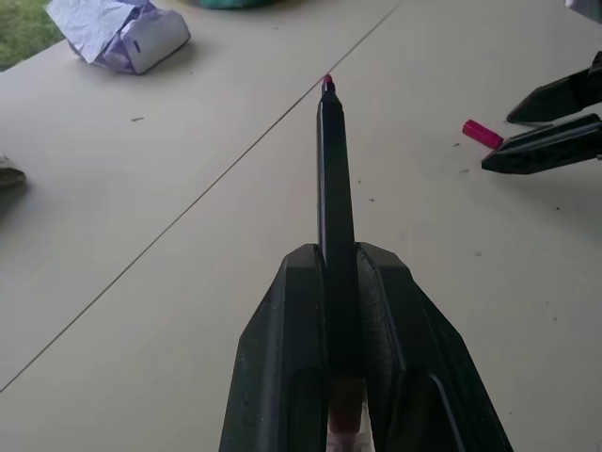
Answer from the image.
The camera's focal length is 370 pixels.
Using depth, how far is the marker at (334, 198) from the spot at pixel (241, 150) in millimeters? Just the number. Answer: 218
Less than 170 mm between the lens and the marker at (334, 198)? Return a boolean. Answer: True
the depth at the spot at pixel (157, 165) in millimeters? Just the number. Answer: 299
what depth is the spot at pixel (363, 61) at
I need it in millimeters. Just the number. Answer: 368
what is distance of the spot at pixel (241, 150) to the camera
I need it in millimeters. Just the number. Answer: 303
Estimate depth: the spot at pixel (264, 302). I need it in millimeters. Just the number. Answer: 75
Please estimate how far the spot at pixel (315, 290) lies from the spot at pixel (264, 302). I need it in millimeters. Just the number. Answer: 11
